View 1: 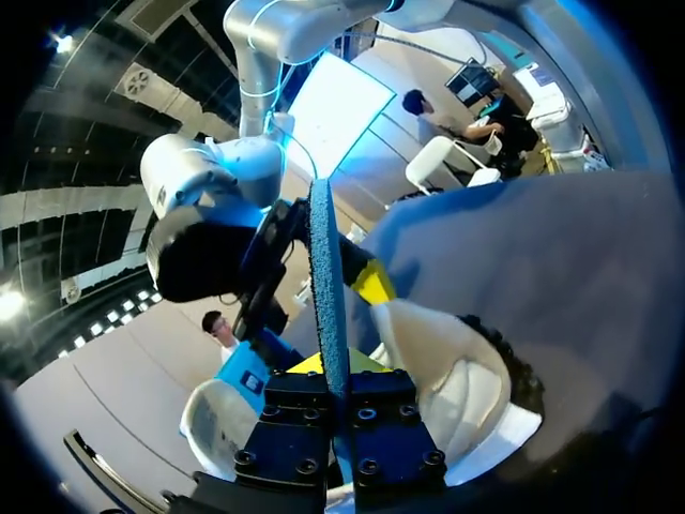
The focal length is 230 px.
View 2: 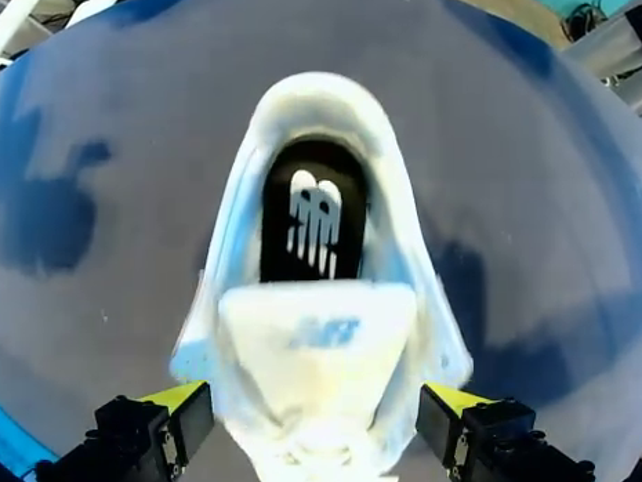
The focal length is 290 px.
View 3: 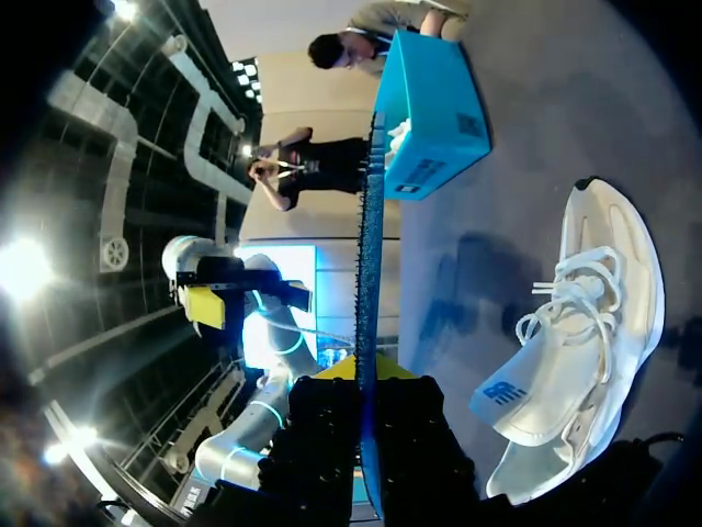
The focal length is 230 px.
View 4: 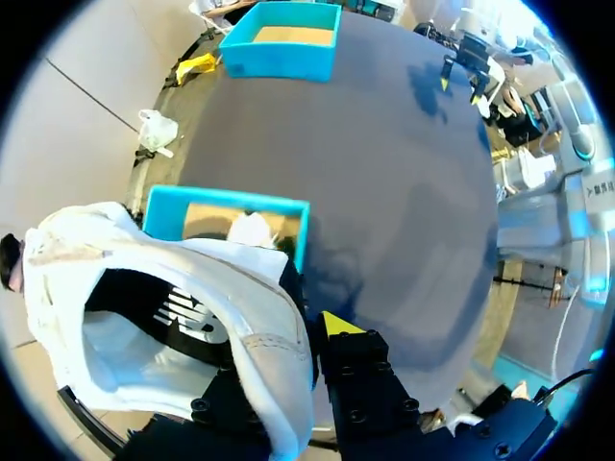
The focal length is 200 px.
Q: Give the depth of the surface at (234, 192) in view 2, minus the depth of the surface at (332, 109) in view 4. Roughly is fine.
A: -33 centimeters
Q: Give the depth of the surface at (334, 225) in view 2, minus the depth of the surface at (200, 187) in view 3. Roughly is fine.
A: -347 centimeters
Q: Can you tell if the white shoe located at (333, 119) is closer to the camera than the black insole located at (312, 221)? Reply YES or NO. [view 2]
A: YES
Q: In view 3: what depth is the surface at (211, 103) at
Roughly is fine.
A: Roughly 313 centimeters
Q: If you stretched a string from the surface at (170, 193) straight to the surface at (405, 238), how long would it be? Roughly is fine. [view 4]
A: Roughly 52 centimeters
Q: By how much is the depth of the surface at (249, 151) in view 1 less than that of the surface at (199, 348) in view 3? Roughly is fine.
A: 355 centimeters
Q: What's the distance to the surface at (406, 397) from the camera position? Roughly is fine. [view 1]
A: Roughly 7 centimeters
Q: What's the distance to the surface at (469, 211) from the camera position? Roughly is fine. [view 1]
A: Roughly 33 centimeters
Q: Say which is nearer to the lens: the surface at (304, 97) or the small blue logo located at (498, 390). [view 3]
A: The small blue logo located at (498, 390)
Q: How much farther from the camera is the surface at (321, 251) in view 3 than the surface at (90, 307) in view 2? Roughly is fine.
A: 168 centimeters
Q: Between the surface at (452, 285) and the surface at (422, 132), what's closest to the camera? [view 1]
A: The surface at (452, 285)
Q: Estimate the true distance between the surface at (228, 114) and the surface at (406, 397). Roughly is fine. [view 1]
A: Roughly 520 centimeters
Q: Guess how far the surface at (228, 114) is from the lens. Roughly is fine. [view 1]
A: Roughly 352 centimeters
